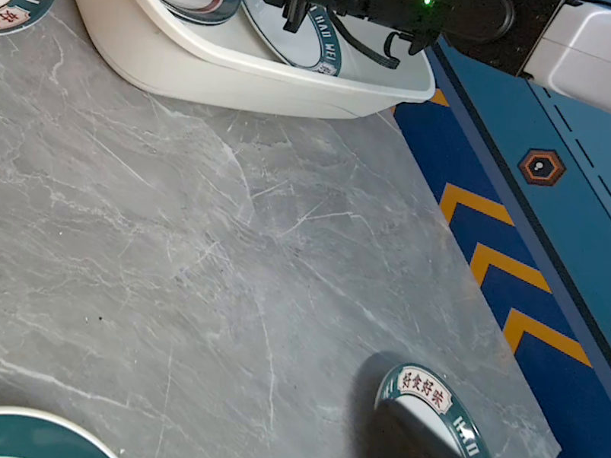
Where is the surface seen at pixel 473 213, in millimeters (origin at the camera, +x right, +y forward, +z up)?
(211, 826, 27)

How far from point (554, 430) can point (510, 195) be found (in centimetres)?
27.3

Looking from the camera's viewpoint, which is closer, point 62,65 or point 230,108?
point 62,65

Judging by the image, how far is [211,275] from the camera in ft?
1.308

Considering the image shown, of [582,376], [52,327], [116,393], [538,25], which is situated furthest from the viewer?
[582,376]

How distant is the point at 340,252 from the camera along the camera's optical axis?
1.813 ft

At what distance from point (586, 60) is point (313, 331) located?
263 millimetres

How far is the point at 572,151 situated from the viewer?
76.2 cm

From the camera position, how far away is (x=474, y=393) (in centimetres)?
64.9

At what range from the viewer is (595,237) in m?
0.768

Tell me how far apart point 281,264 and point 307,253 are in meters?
0.043

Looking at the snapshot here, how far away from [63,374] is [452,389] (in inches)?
15.48

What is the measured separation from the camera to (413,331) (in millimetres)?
602

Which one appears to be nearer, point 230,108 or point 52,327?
point 52,327

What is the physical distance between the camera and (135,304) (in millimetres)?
334

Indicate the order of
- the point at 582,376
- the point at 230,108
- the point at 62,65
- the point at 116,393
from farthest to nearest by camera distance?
the point at 582,376 > the point at 230,108 > the point at 62,65 > the point at 116,393

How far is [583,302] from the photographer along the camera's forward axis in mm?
784

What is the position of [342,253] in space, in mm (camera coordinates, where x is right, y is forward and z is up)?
(30, 556, -20)

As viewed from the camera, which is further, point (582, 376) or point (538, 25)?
point (582, 376)

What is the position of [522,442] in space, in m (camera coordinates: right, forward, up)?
(0.206, 0.693, -0.202)

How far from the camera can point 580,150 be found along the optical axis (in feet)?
2.492

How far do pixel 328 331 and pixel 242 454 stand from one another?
0.147m

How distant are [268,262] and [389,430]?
355 millimetres
